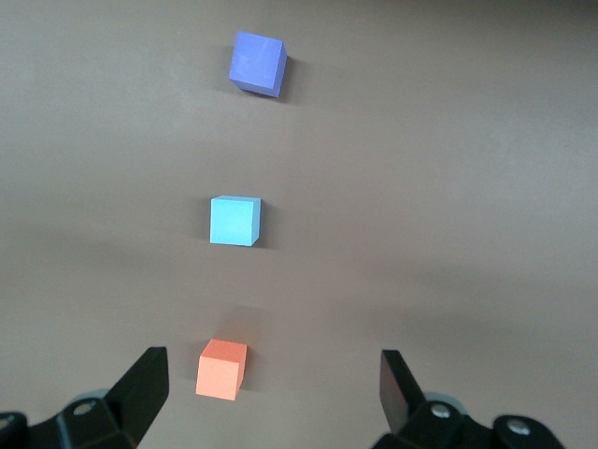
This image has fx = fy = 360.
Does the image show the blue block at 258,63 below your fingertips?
no
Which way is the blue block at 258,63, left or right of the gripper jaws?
left
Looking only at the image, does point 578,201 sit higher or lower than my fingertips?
higher
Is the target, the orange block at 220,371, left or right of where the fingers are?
left
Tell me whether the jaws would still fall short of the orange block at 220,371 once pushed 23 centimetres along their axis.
yes
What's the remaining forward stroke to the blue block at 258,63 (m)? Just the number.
0.323
